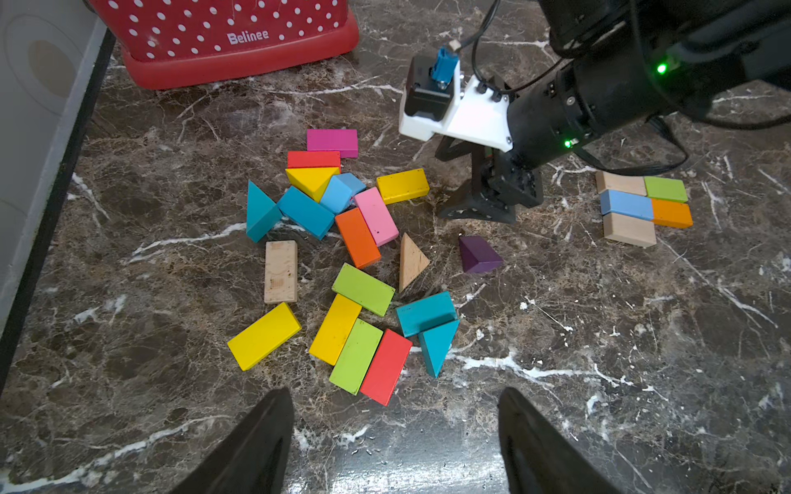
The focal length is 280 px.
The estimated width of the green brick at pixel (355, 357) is 1.2 inches.
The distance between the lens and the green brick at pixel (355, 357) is 10.5 inches.
